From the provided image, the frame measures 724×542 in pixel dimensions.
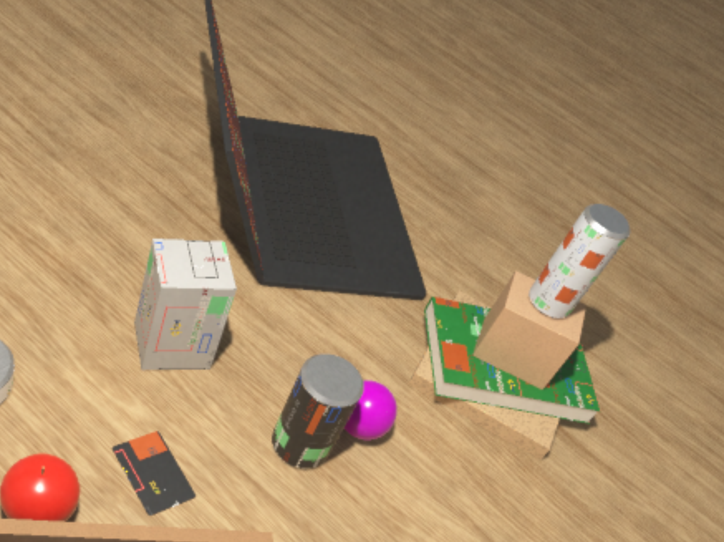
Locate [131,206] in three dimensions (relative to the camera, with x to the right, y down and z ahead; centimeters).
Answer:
(-29.8, -8.3, 111.8)

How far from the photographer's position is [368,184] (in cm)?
129.8

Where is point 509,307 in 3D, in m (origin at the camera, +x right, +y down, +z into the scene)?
(0.165, 0.042, 1.002)

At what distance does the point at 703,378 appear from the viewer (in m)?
1.256

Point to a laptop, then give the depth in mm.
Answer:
(313, 201), 1227 mm

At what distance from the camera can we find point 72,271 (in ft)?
3.304

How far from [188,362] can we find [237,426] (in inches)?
3.61

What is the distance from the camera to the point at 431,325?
3.591 feet

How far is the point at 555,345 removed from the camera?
101.0 centimetres

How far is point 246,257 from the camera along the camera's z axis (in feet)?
3.677

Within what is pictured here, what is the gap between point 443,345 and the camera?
3.454ft

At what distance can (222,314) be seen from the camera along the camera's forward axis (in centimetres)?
90.8
